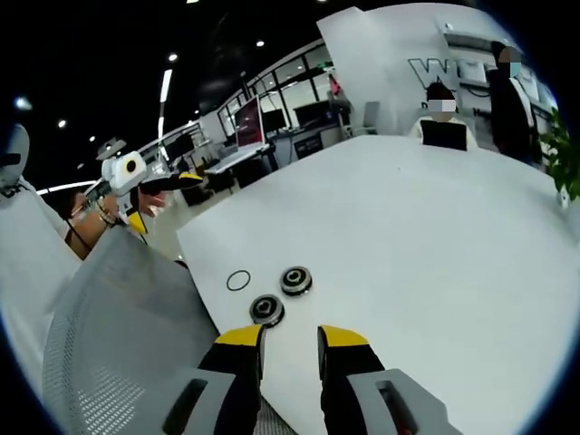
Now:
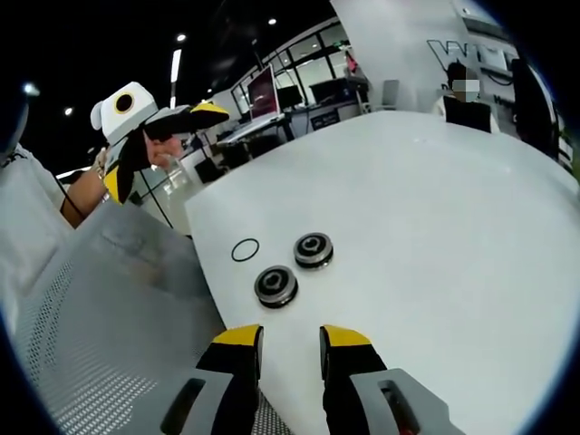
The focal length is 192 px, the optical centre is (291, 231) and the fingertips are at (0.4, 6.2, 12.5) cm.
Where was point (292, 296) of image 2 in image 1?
[280, 318]
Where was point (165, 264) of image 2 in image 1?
[165, 292]
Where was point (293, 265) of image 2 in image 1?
[280, 294]
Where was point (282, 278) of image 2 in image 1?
[271, 305]
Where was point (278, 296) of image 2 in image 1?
[269, 319]
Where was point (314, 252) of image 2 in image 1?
[296, 283]
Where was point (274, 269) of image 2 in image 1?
[264, 297]
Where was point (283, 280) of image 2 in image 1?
[272, 306]
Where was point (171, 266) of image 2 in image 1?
[170, 294]
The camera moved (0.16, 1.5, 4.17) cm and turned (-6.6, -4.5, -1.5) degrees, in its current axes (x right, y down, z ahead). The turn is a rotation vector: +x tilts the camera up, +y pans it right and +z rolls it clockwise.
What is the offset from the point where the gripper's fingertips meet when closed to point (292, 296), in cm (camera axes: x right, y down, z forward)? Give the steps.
Same point in image 1: (280, 318)
Lens distortion: small
With the camera's turn undone = (280, 318) rotated by (6.6, 4.5, 1.5) degrees = (293, 292)
Parallax in y = 292 - 296 = -4 px, too small to triangulate
Depth ≈ 17.2 cm
Right of the camera ≈ 0.1 cm
Down from the camera ≈ 6.1 cm
From the fingertips = (right, down, depth) - fingertips = (0.1, 6.1, 17.2) - (0.4, 6.2, 12.5) = (-0.3, -0.1, 4.7) cm
Between the fingers? no
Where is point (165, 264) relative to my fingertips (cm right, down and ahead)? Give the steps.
Same point in image 1: (165, 292)
Lens distortion: too large to triangulate
Depth ≈ 24.1 cm
Right of the camera ≈ -19.1 cm
Down from the camera ≈ 4.9 cm
From the fingertips = (right, down, depth) - fingertips = (-19.1, 4.9, 24.1) - (0.4, 6.2, 12.5) = (-19.5, -1.3, 11.6) cm
Between the fingers? no
